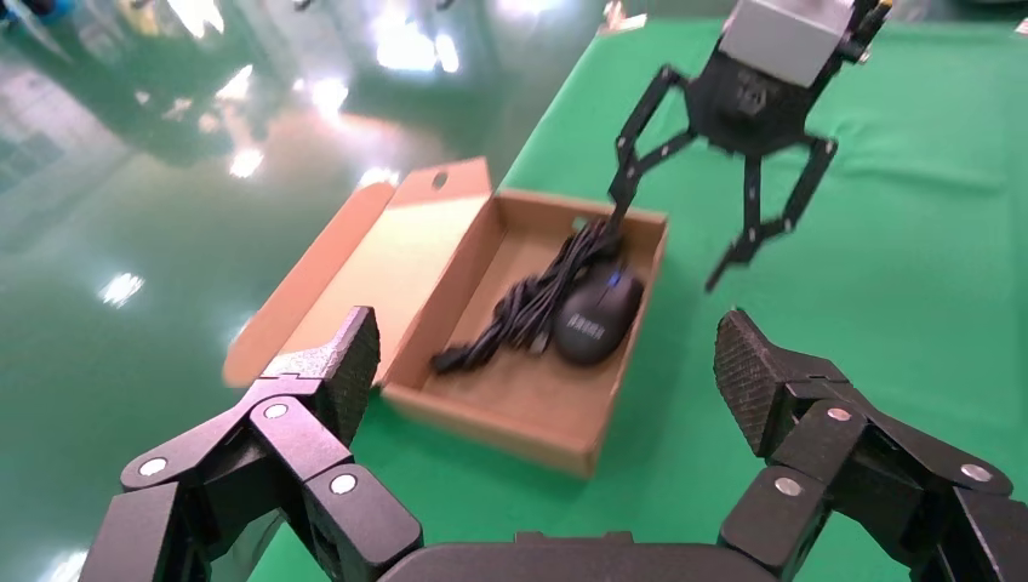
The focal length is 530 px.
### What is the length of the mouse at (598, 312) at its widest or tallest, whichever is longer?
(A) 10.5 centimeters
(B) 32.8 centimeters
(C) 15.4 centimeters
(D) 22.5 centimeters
A

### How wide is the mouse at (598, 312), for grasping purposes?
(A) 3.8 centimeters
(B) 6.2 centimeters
B

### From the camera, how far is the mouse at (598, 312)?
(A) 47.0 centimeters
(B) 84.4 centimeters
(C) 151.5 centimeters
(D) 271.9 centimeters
A

